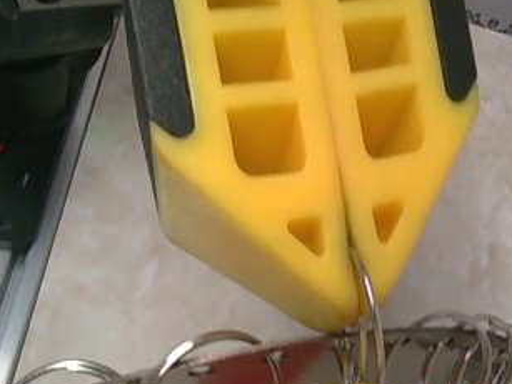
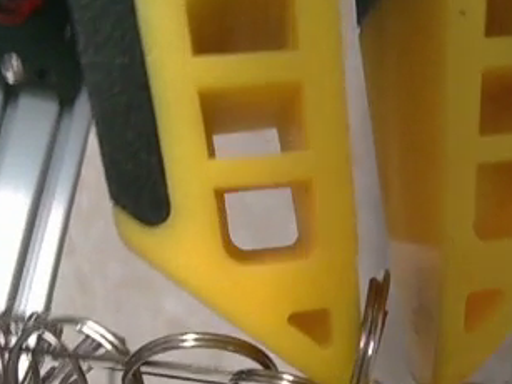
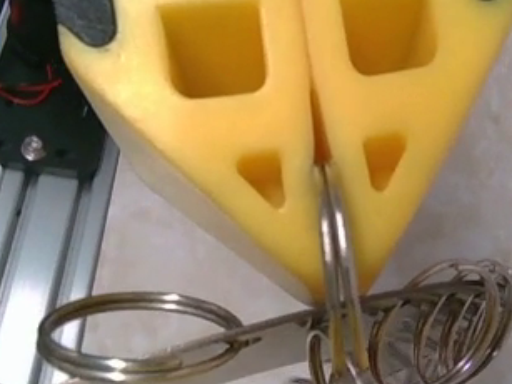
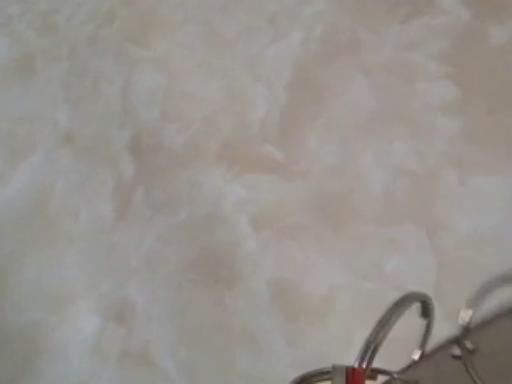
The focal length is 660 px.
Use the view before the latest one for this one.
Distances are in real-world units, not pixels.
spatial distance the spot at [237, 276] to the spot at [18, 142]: 14.9 cm
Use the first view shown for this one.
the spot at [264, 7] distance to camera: 10.1 cm
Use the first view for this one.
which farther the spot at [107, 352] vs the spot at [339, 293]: the spot at [107, 352]
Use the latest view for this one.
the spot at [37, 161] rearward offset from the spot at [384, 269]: 12.6 cm
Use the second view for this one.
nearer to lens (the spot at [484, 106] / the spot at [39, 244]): the spot at [484, 106]
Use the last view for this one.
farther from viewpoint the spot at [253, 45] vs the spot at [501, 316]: the spot at [253, 45]
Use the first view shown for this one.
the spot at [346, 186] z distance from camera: 9.5 cm
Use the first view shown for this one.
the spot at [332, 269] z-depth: 9.4 cm
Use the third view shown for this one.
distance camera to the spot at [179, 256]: 38.9 cm
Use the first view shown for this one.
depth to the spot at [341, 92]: 9.5 cm
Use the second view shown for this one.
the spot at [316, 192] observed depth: 7.1 cm
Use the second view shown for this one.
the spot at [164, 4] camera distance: 6.4 cm
